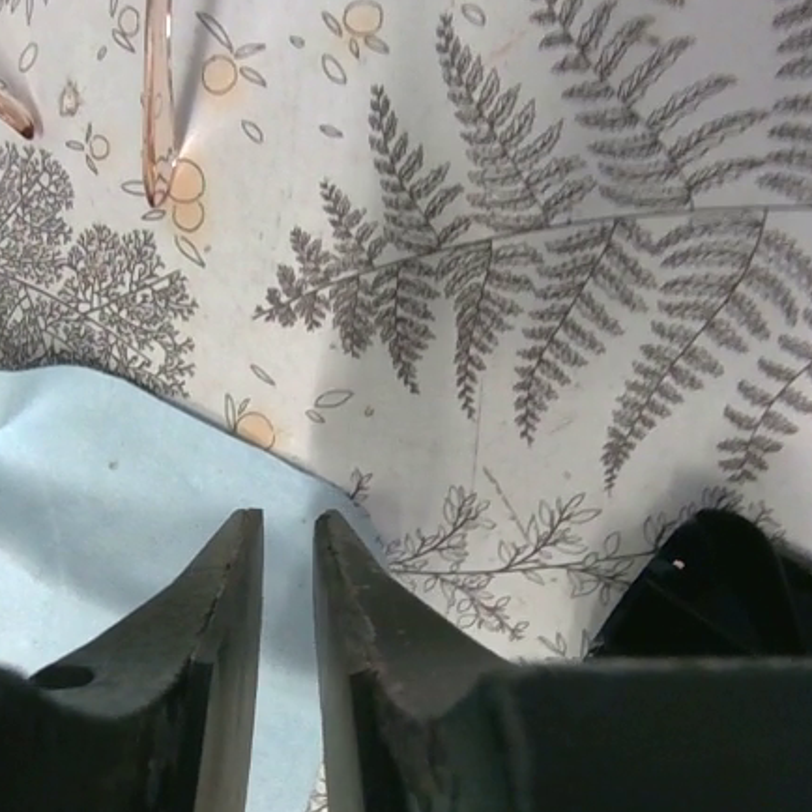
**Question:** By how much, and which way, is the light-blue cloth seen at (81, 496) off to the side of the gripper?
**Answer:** left 5.5 centimeters

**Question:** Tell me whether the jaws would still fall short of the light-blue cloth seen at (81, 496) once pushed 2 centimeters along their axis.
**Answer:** yes

